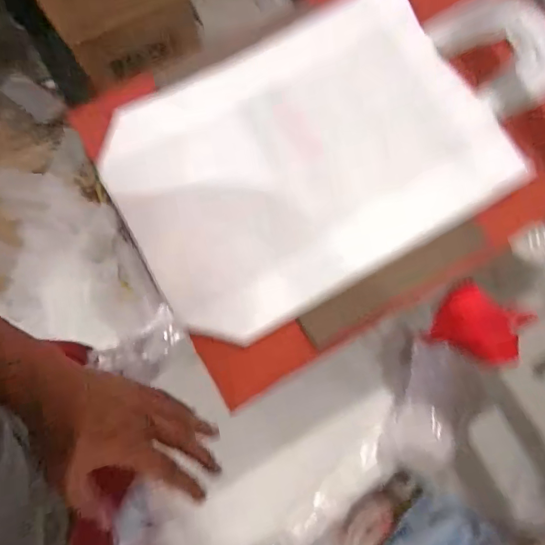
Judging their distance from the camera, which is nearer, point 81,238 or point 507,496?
point 507,496

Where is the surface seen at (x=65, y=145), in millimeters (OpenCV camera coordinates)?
(-702, -433, 1406)

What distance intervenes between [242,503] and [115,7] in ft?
3.973

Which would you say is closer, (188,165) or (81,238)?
(188,165)

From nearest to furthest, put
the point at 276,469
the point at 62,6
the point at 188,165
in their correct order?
the point at 188,165, the point at 276,469, the point at 62,6

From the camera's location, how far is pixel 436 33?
1.717 ft

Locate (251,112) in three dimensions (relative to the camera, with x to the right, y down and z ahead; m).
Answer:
(-0.025, -0.192, 0.493)

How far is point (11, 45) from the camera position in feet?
4.842

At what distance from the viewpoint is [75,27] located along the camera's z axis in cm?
114.8

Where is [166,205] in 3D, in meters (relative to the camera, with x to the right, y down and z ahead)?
(-0.122, -0.079, 0.480)

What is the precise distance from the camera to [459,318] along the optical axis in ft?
1.728

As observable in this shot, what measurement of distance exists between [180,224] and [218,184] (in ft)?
0.214

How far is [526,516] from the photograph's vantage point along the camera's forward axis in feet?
2.306

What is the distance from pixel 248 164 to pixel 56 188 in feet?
3.904

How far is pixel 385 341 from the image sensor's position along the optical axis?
0.756 m

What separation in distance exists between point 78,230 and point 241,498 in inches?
43.79

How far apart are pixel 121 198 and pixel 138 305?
1.038 meters

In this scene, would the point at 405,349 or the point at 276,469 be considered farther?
the point at 405,349

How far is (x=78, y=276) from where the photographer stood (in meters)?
1.478

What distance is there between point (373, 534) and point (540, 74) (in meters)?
0.787

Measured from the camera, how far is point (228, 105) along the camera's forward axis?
492mm

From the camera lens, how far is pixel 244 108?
19.38 inches

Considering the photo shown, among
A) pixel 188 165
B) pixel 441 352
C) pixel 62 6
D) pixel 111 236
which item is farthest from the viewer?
pixel 111 236
